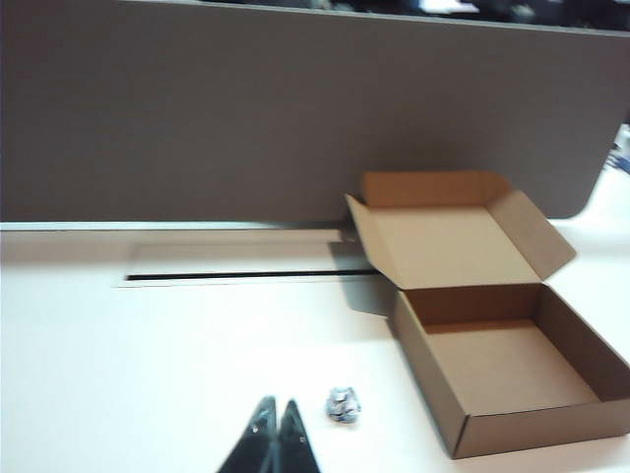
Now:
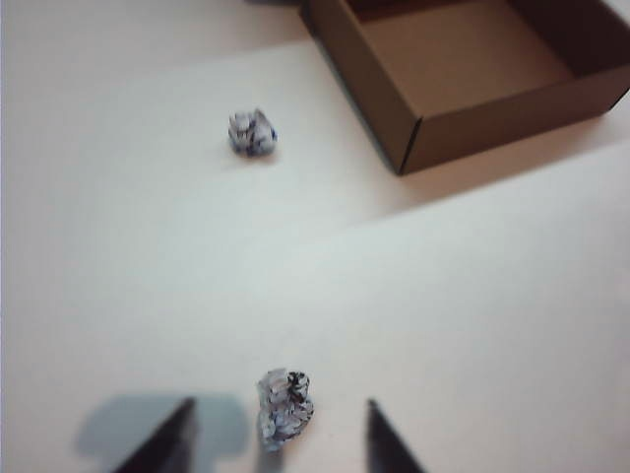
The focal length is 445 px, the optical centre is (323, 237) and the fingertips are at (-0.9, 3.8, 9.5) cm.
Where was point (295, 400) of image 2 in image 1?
out of view
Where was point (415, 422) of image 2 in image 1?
out of view
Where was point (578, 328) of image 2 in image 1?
out of view
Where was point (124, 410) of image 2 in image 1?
out of view
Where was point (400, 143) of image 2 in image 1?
[453, 431]
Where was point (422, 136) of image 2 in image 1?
[470, 429]
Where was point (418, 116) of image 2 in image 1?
[467, 413]
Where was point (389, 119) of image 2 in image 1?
[445, 411]
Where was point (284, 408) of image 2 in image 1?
out of view
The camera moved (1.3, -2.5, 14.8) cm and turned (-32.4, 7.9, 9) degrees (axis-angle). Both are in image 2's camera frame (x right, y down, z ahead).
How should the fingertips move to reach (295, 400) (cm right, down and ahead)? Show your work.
In image 1: out of view, so can't triangulate
Estimated depth ≈ 23.8 cm
Right of the camera = (x − centre x) × depth ÷ focal length = (295 − 323) × 23.8 ÷ 445 = -1.5 cm
Down from the camera = (y − centre y) × depth ÷ focal length = (400 − 237) × 23.8 ÷ 445 = 8.7 cm
From the fingertips = (right, down, depth) − fingertips = (-1.5, 8.7, 23.8) − (-0.9, 3.8, 9.5) = (-0.6, 4.9, 14.3) cm
Is that point where the fingertips would close? no
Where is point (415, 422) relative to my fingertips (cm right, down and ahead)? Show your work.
In image 1: out of view, so can't triangulate
Estimated depth ≈ 25.8 cm
Right of the camera = (x − centre x) × depth ÷ focal length = (415 − 323) × 25.8 ÷ 445 = 5.3 cm
Down from the camera = (y − centre y) × depth ÷ focal length = (422 − 237) × 25.8 ÷ 445 = 10.7 cm
From the fingertips = (right, down, depth) − fingertips = (5.3, 10.7, 25.8) − (-0.9, 3.8, 9.5) = (6.2, 6.9, 16.3) cm
Is that point where the fingertips would close? no
